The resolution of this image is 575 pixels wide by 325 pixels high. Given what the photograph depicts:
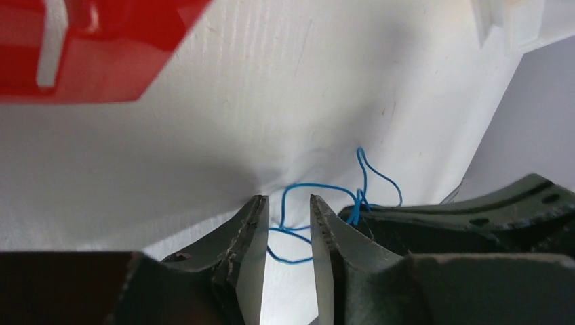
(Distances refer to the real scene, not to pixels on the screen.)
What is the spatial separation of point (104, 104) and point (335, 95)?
0.117 meters

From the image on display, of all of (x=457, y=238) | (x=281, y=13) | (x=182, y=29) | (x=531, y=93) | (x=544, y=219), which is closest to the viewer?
(x=182, y=29)

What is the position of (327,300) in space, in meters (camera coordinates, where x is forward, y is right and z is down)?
(0.072, 0.009, 0.033)

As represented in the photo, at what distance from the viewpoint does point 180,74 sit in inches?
3.88

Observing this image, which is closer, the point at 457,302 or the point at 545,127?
the point at 457,302

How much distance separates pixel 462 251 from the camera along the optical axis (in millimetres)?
168

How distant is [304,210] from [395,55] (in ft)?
0.400

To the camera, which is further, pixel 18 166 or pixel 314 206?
pixel 314 206

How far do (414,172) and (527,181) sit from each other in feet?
0.592

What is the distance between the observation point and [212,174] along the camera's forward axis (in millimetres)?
127

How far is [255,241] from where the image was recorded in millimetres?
95

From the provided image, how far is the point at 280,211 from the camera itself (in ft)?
0.585

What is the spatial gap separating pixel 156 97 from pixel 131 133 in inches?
0.57

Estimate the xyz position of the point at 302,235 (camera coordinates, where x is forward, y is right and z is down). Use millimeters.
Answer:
(213, 9, 49)

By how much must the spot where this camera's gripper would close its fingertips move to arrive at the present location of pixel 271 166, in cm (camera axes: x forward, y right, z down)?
(0.4, -0.8, -1.9)

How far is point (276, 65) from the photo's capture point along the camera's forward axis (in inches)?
4.98

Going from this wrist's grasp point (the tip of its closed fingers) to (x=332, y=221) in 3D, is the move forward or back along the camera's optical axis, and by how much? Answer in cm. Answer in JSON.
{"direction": "back", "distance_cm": 4.7}

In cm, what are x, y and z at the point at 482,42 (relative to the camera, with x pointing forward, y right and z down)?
(31.9, 21.4, -13.9)

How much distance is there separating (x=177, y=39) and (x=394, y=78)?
0.163m

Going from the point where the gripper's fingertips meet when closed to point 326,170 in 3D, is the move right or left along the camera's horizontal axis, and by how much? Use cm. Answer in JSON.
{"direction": "right", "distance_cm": 2.6}

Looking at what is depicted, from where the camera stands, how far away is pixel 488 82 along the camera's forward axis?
0.430 m

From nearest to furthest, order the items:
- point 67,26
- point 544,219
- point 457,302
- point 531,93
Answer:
point 457,302 → point 67,26 → point 544,219 → point 531,93

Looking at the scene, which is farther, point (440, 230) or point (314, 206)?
point (440, 230)

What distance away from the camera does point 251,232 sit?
93 millimetres

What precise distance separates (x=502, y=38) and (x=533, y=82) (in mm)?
290

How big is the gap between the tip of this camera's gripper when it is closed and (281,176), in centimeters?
2.0

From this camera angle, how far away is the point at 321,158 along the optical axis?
0.611ft
